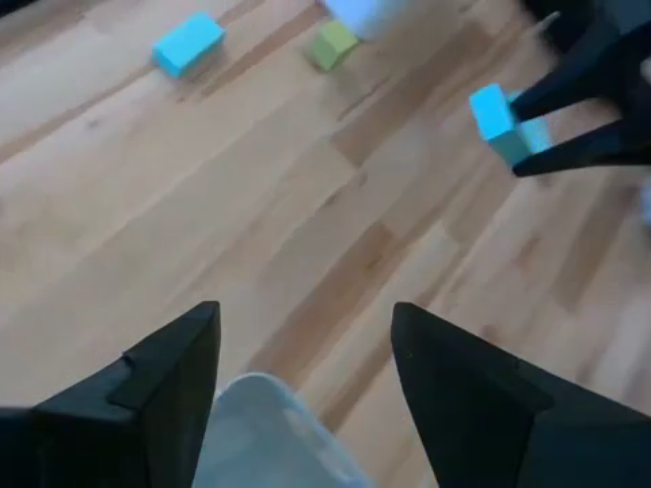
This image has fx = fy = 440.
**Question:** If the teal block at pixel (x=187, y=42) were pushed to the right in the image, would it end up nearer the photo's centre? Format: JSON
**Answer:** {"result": "yes"}

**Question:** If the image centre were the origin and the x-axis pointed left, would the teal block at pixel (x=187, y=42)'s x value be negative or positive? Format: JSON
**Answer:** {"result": "positive"}

